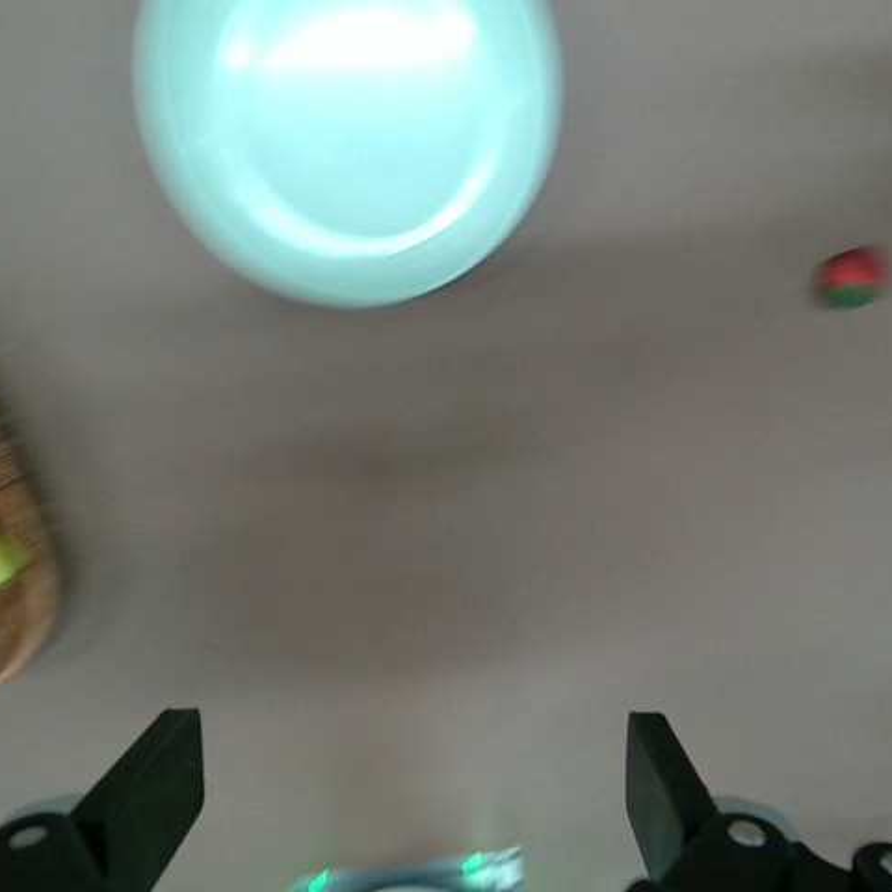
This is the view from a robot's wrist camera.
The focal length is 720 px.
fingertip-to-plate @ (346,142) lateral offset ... Left 5.1 cm
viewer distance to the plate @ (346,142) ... 37.8 cm
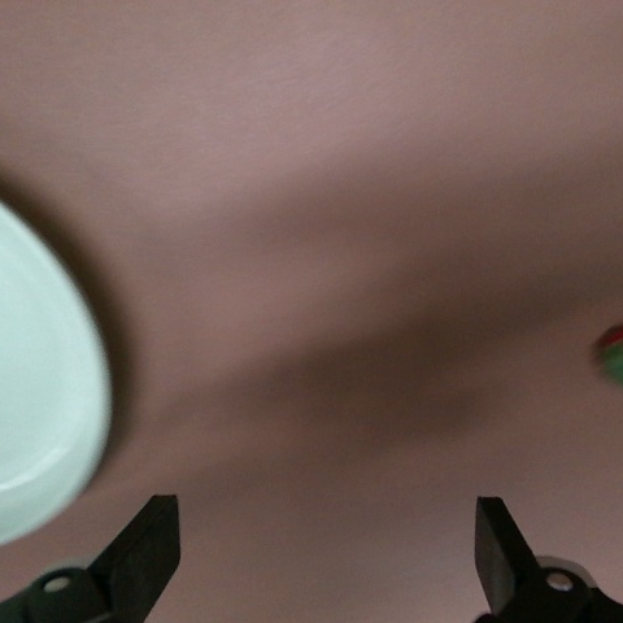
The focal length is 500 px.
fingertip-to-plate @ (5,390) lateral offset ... Left 15.9 cm
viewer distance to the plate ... 23.8 cm
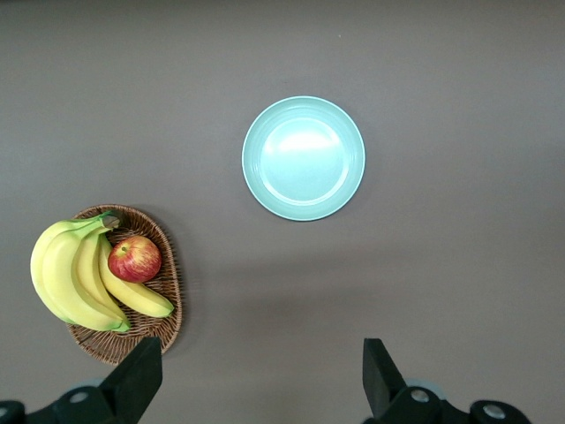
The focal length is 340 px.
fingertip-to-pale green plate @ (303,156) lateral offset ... Right 3.9 cm
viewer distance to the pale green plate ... 56.7 cm
